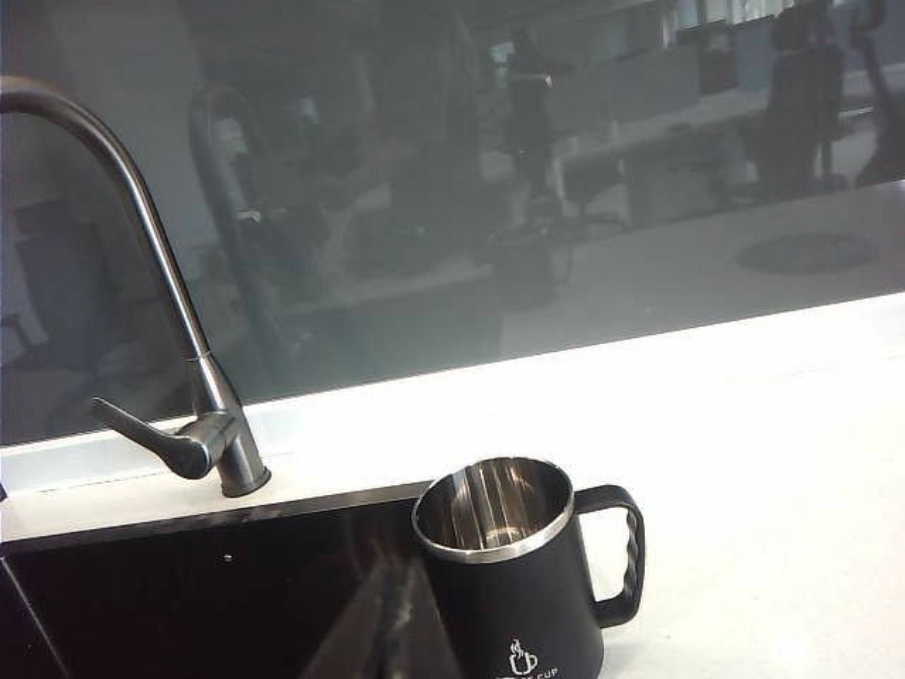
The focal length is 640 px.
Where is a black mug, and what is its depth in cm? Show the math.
Pixel: (498, 531)
Endpoints: (426, 568), (644, 568)
Apparent size = 644 − 426 = 218 px
Real size ≈ 11.8 cm
Depth = focal length × real size / apparent size = 640 × 11.8 / 218 = 34.6 cm
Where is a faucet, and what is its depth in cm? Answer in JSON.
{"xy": [218, 439], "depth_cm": 58.6}
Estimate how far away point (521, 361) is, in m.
0.649
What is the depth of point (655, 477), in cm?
50.2
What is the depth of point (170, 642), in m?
0.590
